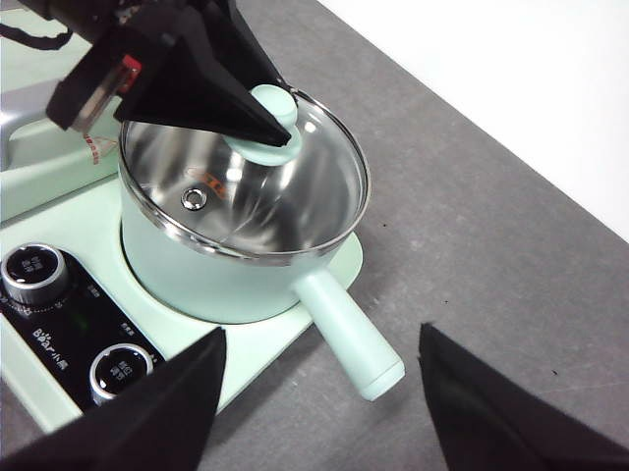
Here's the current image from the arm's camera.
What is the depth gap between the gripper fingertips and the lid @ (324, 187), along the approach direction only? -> 20.3 centimeters
